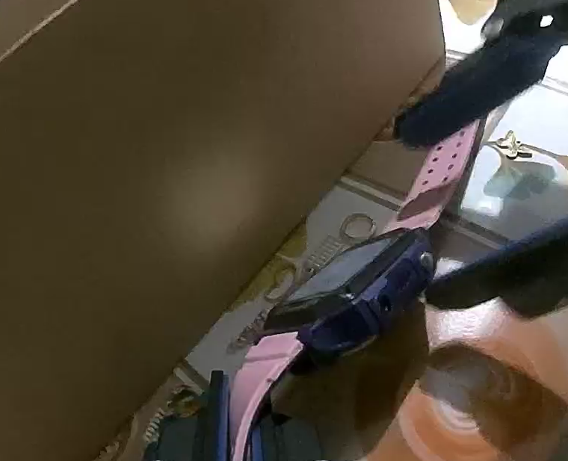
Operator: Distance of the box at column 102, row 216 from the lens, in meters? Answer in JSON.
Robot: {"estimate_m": 0.109}
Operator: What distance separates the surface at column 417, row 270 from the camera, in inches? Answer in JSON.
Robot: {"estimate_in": 4.8}
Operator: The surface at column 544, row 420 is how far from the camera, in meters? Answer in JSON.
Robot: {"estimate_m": 0.111}
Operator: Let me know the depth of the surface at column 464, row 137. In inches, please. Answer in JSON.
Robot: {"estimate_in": 7.0}
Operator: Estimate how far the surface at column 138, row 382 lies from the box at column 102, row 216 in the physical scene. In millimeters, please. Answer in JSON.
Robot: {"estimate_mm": 66}
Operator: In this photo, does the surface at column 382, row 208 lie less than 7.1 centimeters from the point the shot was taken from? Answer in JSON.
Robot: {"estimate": false}
